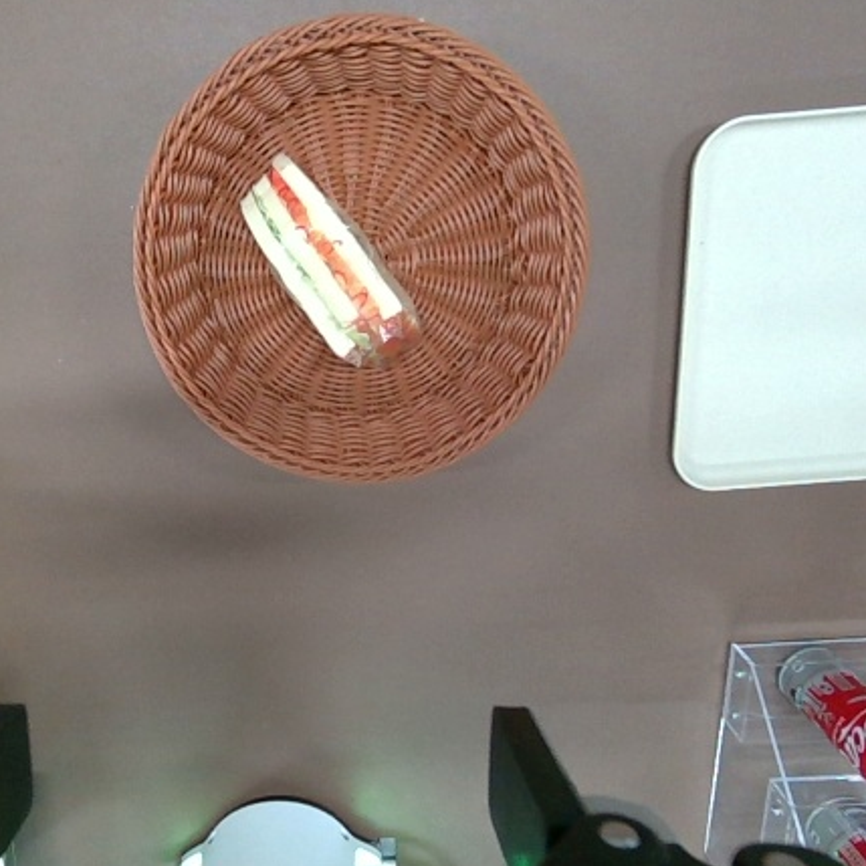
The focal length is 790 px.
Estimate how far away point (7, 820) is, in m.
0.14
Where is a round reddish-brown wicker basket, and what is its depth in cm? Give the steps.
Location: (481, 235)
Endpoints: (361, 17), (361, 479)
Apparent size = 479 - 17 = 462 px
Real size ≈ 28.7 cm
Depth = focal length · real size / apparent size = 790 · 28.7 / 462 = 49.1 cm
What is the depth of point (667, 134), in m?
0.52
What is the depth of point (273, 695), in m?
0.68
